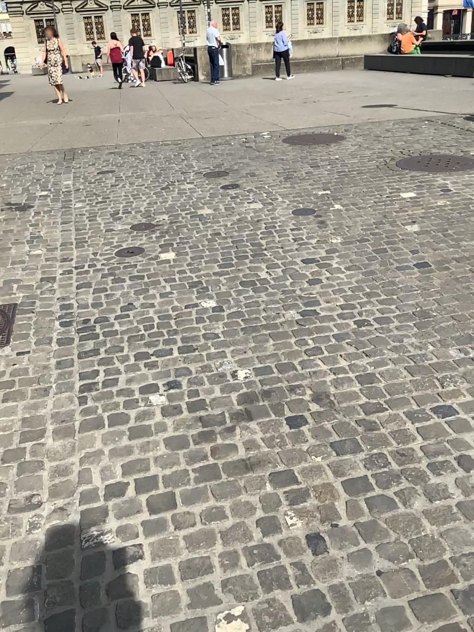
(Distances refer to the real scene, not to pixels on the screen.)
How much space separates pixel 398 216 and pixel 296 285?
1.39 meters

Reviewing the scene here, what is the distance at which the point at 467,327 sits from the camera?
3076 mm

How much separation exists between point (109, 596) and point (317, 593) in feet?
1.92

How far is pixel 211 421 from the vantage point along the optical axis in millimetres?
2532

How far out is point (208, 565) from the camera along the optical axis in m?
1.88

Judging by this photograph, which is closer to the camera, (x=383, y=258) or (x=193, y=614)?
(x=193, y=614)

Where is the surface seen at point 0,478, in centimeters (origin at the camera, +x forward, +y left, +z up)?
(229, 85, -58)

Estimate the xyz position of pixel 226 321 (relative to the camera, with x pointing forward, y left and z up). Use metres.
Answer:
(3.31, 0.05, -0.03)

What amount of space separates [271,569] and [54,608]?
0.62m

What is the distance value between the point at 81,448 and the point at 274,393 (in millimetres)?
811

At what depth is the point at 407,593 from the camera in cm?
174

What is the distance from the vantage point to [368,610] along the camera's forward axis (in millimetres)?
1697

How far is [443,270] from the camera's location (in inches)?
147

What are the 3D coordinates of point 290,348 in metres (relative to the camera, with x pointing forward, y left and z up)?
(3.02, -0.25, -0.15)

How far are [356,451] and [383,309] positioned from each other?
1178 mm

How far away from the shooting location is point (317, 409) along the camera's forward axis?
101 inches

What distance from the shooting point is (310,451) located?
2.33 metres

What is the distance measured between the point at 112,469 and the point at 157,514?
305mm

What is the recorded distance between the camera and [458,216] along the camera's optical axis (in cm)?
459
